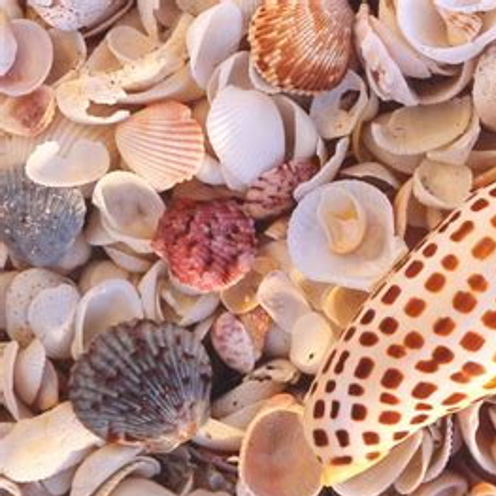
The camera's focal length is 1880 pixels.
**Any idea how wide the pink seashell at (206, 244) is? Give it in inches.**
0.8

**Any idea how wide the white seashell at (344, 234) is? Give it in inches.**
1.0

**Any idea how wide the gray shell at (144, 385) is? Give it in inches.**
1.1

